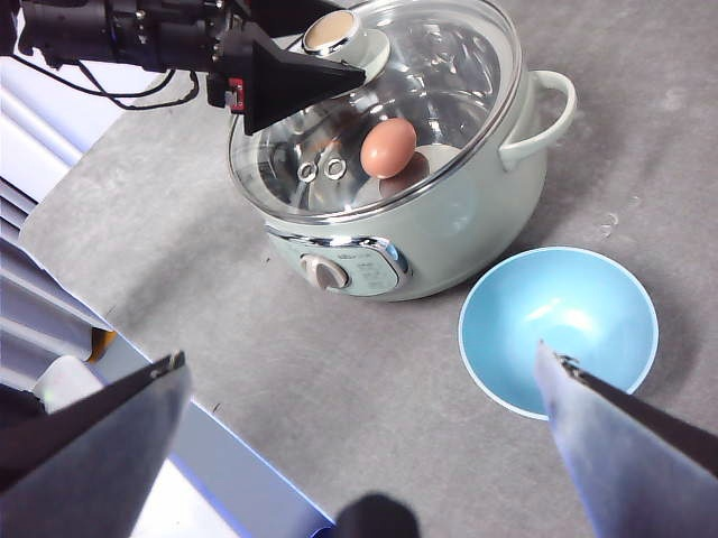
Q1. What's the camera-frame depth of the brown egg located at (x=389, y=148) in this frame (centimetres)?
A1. 42.5 centimetres.

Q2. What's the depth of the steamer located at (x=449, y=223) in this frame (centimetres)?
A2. 34.6 centimetres.

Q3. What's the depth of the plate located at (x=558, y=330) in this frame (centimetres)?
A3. 36.7 centimetres.

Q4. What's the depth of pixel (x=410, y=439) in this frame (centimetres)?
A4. 37.7 centimetres.

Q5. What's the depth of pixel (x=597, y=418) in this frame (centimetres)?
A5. 10.5 centimetres.

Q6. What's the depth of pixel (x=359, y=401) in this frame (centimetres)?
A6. 40.9 centimetres.

